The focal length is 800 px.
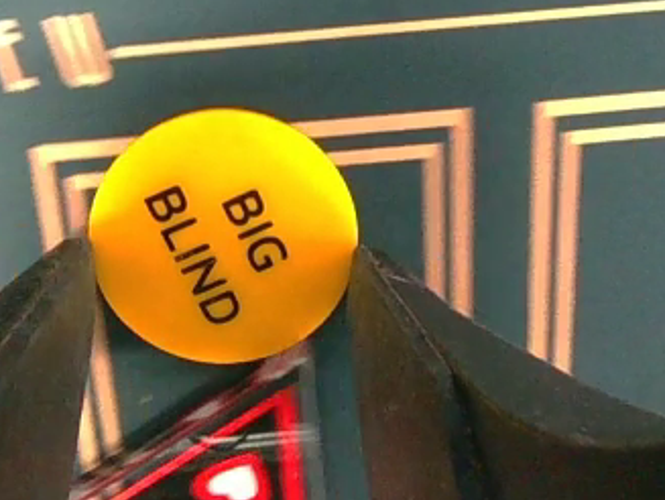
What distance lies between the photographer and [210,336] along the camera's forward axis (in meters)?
0.15

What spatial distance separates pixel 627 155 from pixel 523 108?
2.3cm

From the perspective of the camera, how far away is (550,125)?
150 mm

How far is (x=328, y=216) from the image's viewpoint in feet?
0.47

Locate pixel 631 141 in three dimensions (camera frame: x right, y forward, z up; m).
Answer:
(0.055, 0.154, 0.020)

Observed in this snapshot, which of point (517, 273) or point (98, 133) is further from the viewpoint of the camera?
point (517, 273)

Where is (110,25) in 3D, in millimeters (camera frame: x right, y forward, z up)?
(-38, 131, 38)

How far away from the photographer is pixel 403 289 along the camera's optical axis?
12.1 centimetres

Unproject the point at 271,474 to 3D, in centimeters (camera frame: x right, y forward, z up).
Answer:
(-1.3, 16.5, -4.5)

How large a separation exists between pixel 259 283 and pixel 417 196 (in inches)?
1.32

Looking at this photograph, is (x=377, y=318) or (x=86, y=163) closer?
(x=377, y=318)

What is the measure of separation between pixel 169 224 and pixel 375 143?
4.0 cm

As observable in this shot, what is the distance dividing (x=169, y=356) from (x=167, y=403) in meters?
0.01

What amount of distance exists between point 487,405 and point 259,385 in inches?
3.44

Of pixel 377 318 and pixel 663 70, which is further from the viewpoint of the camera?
pixel 663 70

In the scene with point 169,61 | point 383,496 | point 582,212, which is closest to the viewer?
point 383,496

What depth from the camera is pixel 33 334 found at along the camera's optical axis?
0.10 metres

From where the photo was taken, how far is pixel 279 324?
0.15 meters

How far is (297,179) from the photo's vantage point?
141 millimetres

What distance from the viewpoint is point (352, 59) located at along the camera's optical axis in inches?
5.49

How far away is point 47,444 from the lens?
0.341 ft

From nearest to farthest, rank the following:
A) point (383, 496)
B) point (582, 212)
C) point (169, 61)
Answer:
1. point (383, 496)
2. point (169, 61)
3. point (582, 212)

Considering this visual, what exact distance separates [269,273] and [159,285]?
20 mm
